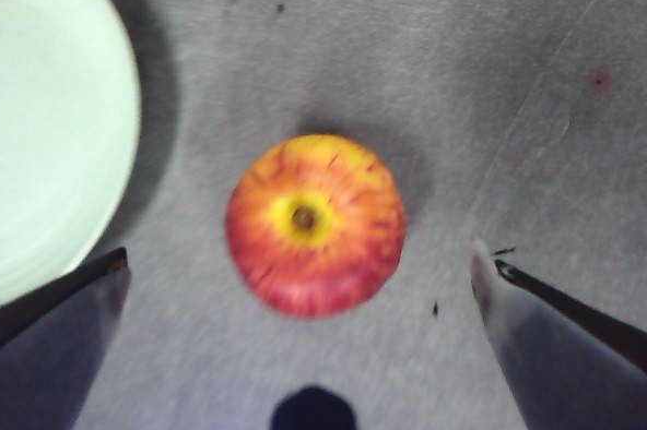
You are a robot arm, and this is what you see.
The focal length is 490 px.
From the hand's current position, the plate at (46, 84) is to the left.
Taken left-right from the claw, the apple is located 4 millimetres right.
In this camera frame, the fingers aim at the plate once they move up.
The approach-axis offset between the TCP and the plate is 131 millimetres.
The apple sits 174 millimetres from the camera.
